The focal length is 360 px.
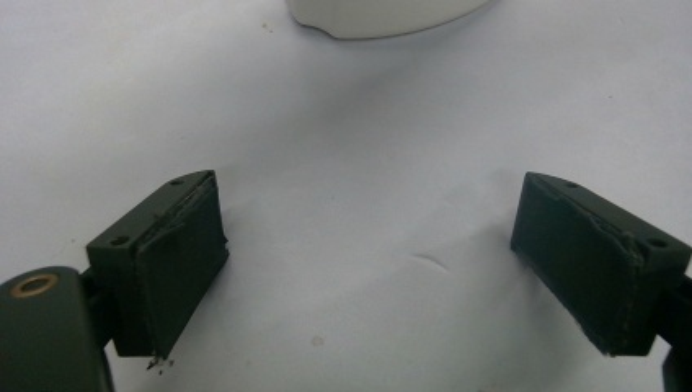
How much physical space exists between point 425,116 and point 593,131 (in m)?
0.057

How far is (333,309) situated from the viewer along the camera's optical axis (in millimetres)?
95

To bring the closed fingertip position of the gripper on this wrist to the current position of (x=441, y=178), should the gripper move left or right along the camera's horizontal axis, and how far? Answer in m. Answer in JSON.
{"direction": "right", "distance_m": 0.020}

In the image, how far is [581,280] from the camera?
0.070 metres

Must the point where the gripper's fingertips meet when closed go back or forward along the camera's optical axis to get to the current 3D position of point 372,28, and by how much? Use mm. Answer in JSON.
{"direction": "forward", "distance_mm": 22}

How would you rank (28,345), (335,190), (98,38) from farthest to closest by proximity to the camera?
(98,38) > (335,190) > (28,345)

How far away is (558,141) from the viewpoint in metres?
0.117

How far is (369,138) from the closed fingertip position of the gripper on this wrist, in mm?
22

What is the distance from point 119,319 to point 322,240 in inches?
2.08

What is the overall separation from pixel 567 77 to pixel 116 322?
0.154 metres

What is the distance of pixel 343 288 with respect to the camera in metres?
0.097

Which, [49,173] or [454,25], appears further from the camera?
[454,25]

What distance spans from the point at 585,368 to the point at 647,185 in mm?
62

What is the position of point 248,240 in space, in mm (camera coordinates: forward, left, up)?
(102, 28, -13)

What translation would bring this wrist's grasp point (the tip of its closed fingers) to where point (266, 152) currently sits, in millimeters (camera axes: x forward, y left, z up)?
(3, 35, 16)

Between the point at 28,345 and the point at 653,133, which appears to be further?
the point at 653,133

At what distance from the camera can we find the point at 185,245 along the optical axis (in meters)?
0.073

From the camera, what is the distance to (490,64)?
13.1 centimetres

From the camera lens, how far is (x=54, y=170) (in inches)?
4.34

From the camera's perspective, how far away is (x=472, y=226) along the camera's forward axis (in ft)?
0.344

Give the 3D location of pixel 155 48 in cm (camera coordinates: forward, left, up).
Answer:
(13.2, 7.1, 5.5)

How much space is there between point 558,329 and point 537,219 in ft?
0.111

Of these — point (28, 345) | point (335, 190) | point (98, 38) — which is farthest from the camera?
point (98, 38)

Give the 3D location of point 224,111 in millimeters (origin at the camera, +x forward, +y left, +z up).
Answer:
(120, 41, 29)

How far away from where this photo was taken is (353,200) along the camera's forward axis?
0.108 meters

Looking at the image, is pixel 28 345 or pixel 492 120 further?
pixel 492 120

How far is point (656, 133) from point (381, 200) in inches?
3.87
